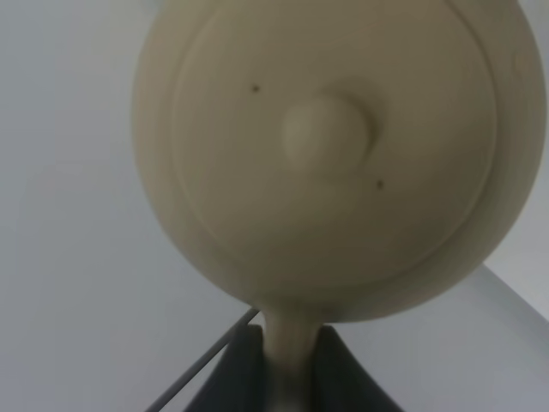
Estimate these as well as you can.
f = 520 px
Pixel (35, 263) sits 29 centimetres from the camera.
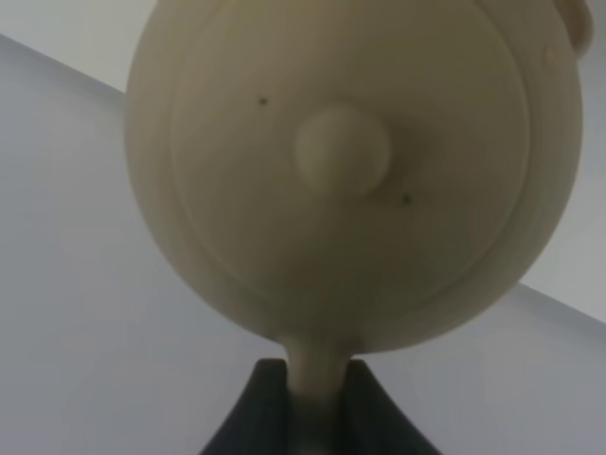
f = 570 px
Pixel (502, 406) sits 32 centimetres from the camera.
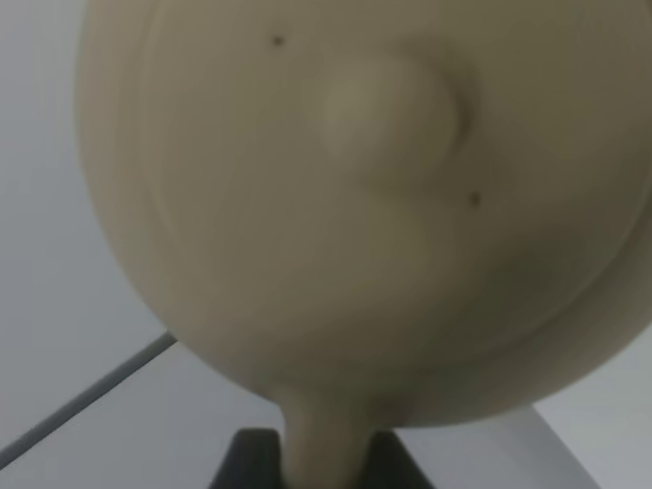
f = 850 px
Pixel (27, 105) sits 25 centimetres from the camera.
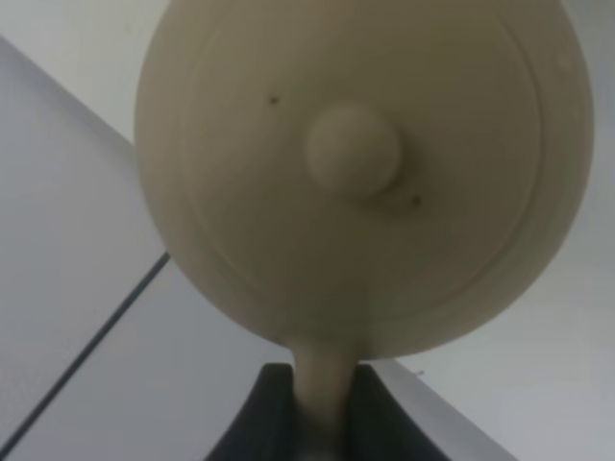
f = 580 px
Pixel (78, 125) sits 33 centimetres from the camera.
